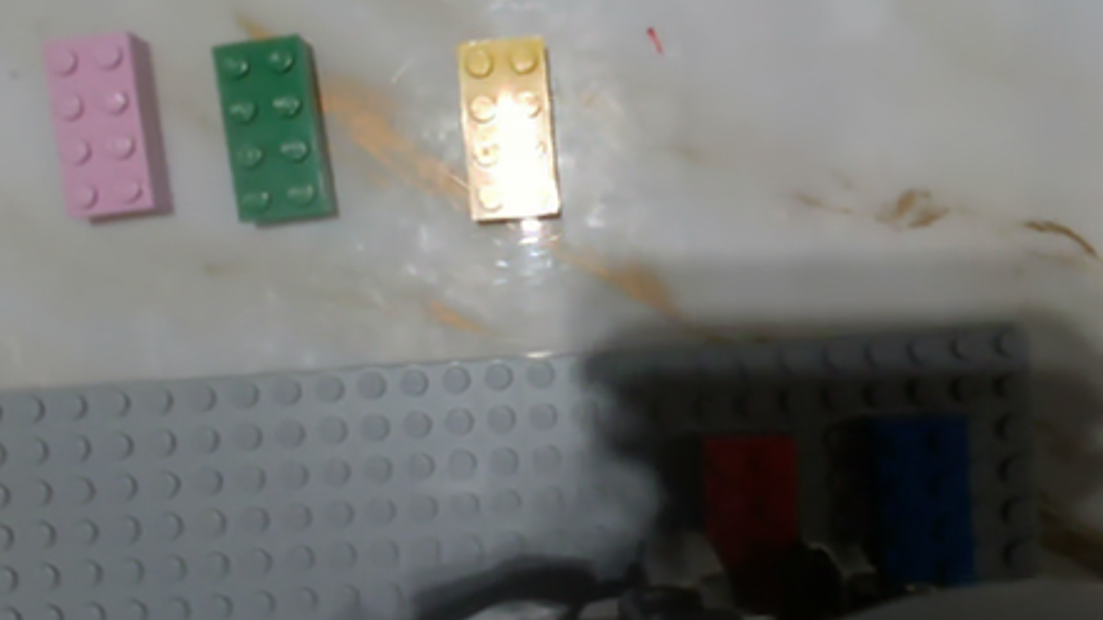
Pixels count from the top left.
<question>Jaw opening for the pink brick at x=100, y=65? Answer in centimetres.</question>
<answer>1.8</answer>
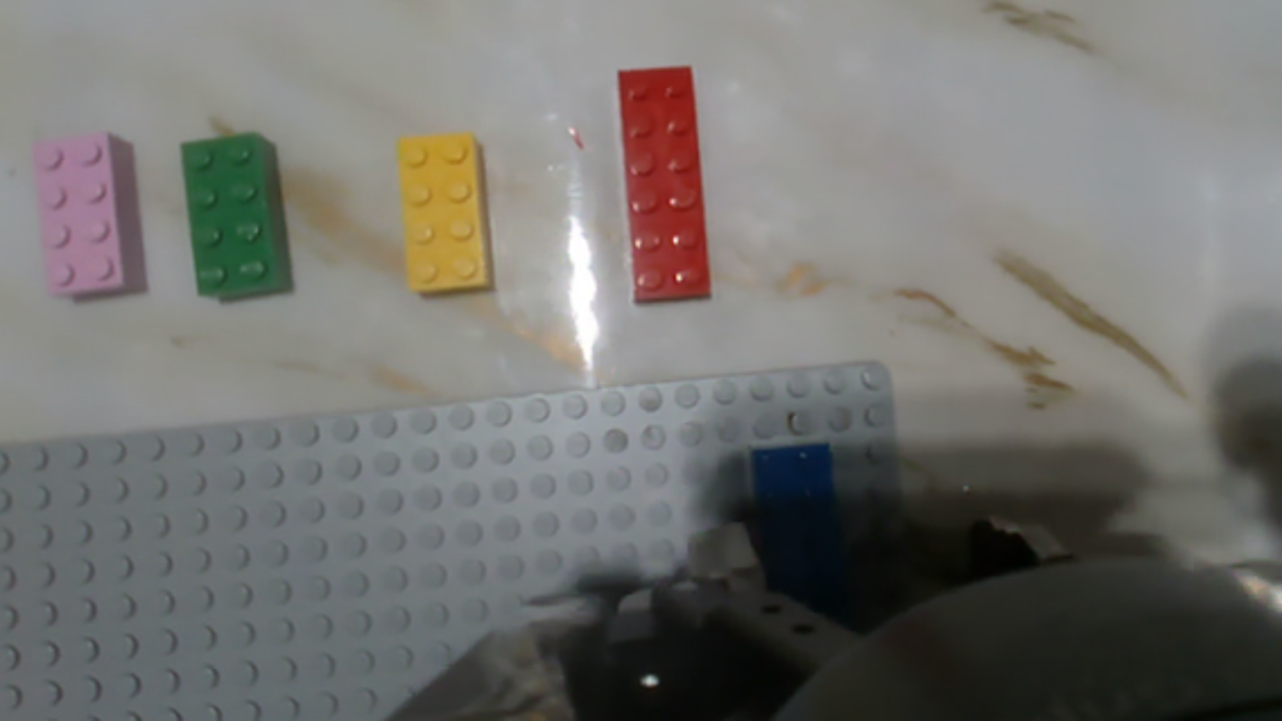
<question>Jaw opening for the yellow brick at x=439, y=168? Answer in centimetres.</question>
<answer>1.6</answer>
